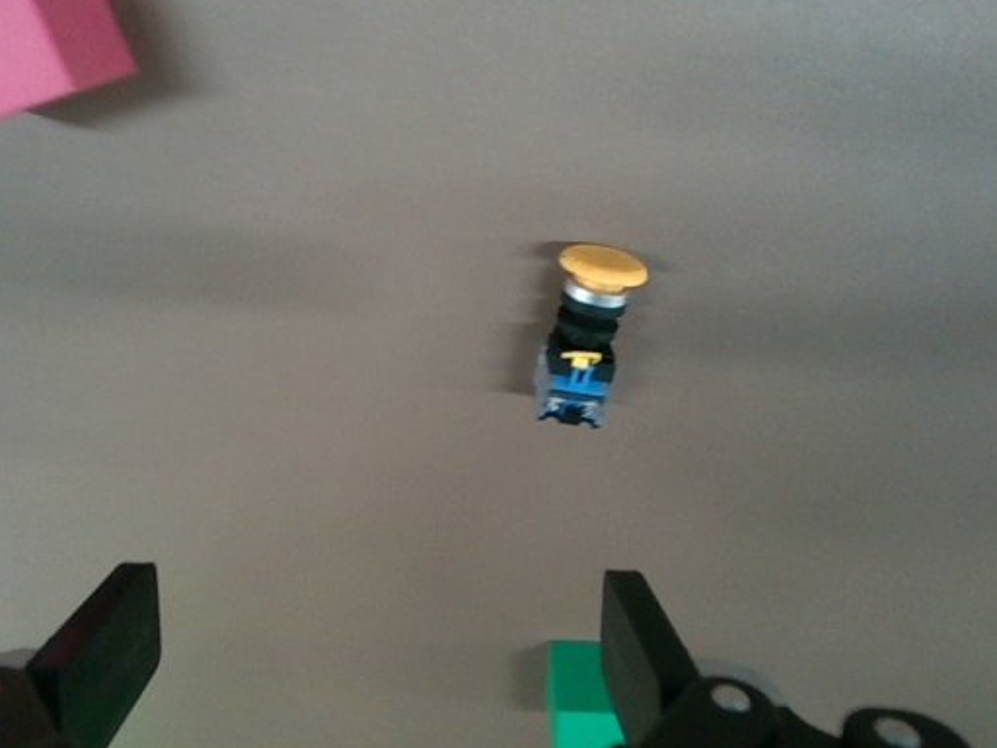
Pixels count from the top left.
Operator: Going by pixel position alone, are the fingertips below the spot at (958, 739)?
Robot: no
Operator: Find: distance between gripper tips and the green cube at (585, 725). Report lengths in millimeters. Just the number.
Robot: 314
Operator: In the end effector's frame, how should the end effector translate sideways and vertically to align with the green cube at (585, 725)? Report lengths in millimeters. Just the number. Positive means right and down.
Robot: [97, 181]
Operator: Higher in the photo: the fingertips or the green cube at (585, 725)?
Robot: the fingertips
